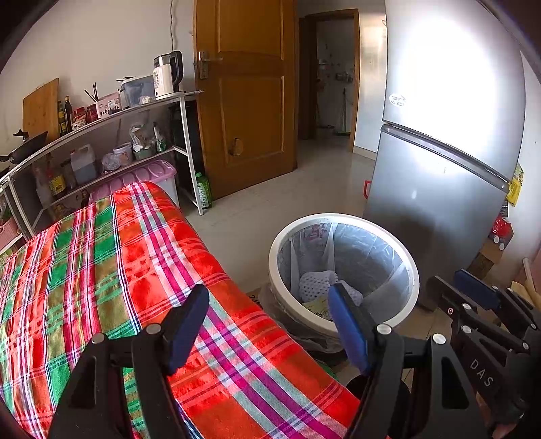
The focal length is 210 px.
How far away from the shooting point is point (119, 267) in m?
0.219

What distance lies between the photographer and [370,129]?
1970mm

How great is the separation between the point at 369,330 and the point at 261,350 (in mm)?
112

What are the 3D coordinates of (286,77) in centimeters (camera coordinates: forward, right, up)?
(117.7, 13.6, 110.0)

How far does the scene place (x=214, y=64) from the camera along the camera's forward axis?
33.22 inches

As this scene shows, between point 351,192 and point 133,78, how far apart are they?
5.370 ft

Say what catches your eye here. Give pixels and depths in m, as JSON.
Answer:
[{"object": "bin", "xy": [315, 322], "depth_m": 0.214}, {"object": "table", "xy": [112, 257], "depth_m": 0.236}]

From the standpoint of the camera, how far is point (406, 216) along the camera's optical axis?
0.592m

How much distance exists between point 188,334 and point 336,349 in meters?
0.213

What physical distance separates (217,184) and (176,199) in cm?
31.5

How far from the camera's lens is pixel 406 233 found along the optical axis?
611 mm

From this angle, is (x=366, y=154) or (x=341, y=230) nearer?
(x=341, y=230)

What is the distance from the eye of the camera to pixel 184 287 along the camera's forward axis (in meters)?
0.204

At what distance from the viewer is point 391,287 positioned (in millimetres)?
307

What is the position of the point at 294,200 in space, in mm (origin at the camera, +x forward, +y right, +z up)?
(1357, 179, 210)

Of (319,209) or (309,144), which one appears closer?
(319,209)

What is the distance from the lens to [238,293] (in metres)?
0.206

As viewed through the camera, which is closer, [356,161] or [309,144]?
[356,161]
